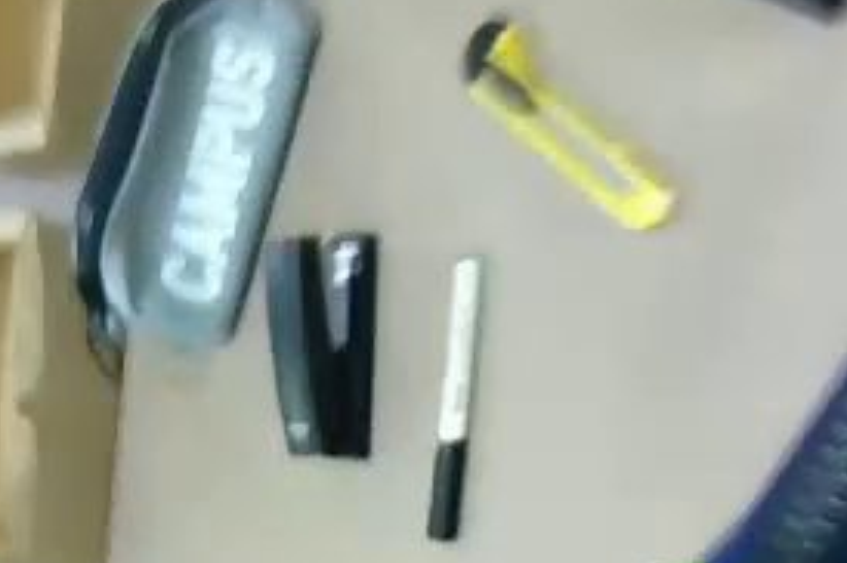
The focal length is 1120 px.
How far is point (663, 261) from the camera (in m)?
0.46
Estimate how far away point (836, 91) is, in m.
0.40
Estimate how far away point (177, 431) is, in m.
0.72
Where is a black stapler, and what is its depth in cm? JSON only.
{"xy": [316, 279], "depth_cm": 56.5}
